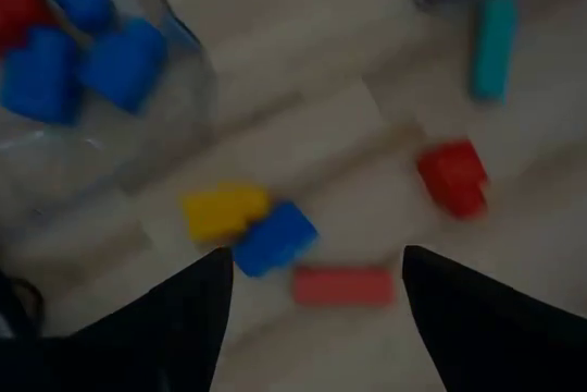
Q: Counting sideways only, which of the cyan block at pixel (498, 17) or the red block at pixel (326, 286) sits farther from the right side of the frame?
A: the red block
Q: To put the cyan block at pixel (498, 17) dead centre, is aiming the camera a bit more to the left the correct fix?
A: no
